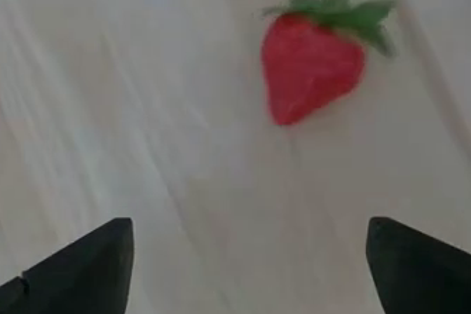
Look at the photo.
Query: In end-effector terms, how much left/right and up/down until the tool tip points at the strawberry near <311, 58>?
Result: 2.2 cm right, then 3.7 cm up
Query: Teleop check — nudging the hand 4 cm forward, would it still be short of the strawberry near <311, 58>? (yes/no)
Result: yes
